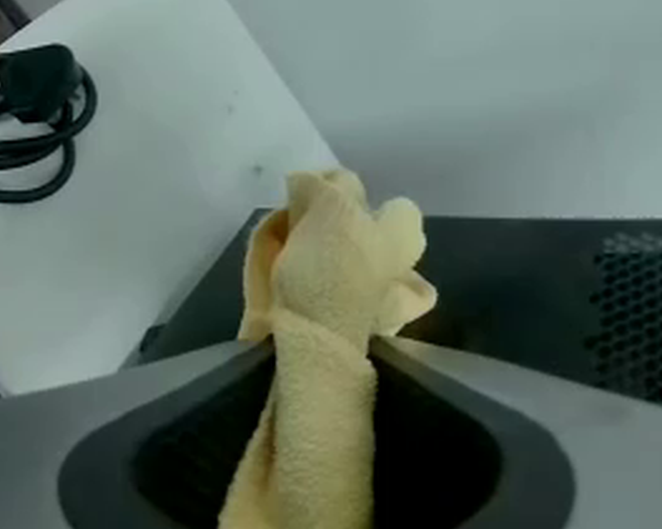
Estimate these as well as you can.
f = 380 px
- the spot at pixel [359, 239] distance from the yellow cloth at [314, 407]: 47 mm.
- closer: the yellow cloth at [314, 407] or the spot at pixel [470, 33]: The yellow cloth at [314, 407].
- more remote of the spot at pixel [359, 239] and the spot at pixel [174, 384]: The spot at pixel [359, 239].
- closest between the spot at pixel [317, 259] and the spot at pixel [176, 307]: The spot at pixel [317, 259].
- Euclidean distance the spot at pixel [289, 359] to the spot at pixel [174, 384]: 32 mm.
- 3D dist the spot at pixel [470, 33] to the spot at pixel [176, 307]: 309 mm.
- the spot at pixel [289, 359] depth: 105 mm.
